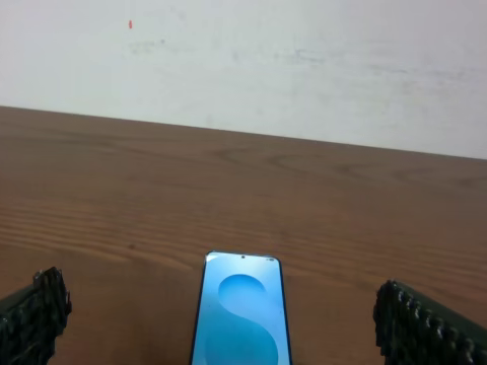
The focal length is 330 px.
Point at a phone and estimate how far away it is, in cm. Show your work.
Location: (240, 327)
Endpoints: (198, 308), (285, 308)
Size in the image = 285 - 198 = 87 px
Actual size ≈ 7.5 cm
Distance from the camera = focal length × actual size / size in the image = 330 × 7.5 / 87 = 28.4 cm
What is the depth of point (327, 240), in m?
0.374
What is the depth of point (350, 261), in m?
0.350
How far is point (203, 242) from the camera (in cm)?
35.5
